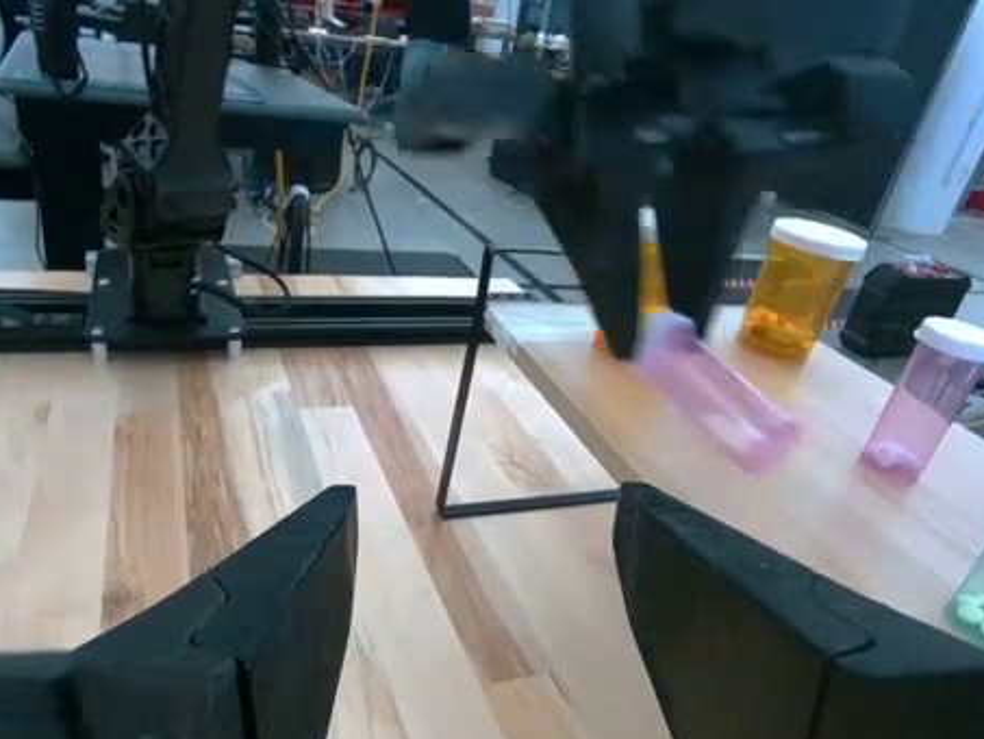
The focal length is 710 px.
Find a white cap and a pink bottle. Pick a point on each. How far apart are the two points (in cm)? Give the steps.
White cap: pixel (815, 238), depth ≈ 34.9 cm
Pink bottle: pixel (956, 348), depth ≈ 25.8 cm
Gap in the image plane ≈ 6.1 cm
Depth gap = 34.9 − 25.8 = 9.1 cm
Straight-line distance = √(gap in the image plane² + depth gap²) = √(6.1² + 9.1²) = 11.0 cm
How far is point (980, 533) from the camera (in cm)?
25.6
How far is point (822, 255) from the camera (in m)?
0.35
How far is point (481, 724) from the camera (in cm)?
32.7
